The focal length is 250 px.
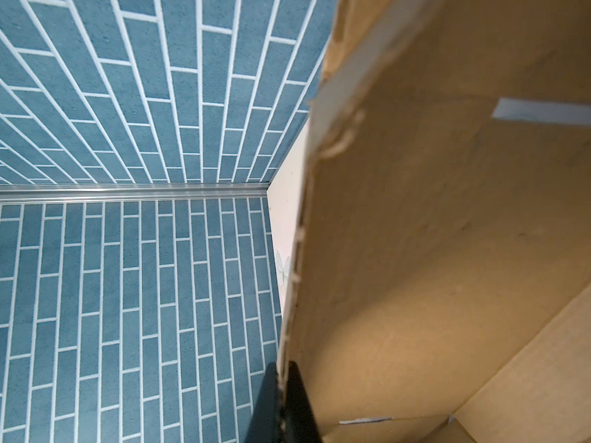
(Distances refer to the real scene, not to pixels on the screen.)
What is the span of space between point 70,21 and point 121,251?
46.9 cm

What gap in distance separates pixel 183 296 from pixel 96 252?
230 millimetres

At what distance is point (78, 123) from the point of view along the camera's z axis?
0.397 m

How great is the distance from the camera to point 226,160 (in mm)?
587

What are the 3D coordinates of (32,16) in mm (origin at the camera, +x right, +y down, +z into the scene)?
(-273, -198, 250)

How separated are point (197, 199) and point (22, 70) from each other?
16.36 inches

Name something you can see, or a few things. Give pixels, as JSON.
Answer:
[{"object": "box", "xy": [456, 230]}]

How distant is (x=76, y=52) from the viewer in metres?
0.291

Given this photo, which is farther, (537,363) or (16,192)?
(16,192)

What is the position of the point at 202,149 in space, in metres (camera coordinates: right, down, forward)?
(-0.200, -0.143, 0.530)

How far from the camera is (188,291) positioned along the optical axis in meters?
0.622

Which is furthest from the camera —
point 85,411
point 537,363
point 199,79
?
point 85,411

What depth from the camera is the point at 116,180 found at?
58.8cm

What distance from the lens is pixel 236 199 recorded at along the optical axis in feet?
2.397

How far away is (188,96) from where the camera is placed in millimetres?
387

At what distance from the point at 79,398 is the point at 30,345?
0.492ft

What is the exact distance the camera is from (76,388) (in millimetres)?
495

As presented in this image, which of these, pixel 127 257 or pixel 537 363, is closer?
pixel 537 363
